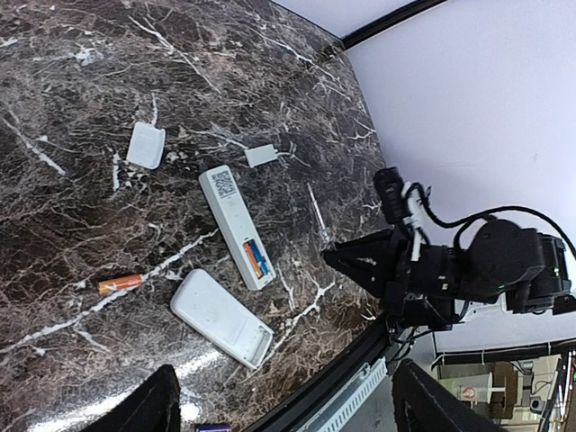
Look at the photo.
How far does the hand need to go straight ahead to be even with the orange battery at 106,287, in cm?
12.9cm

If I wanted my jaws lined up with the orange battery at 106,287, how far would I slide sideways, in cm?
15.6cm to the left

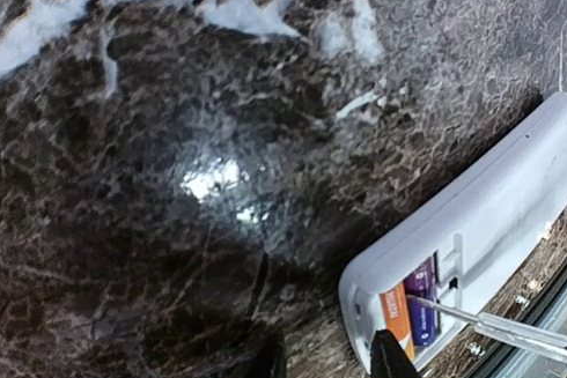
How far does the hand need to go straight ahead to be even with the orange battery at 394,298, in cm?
0.7cm

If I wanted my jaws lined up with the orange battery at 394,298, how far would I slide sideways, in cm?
1.6cm to the right

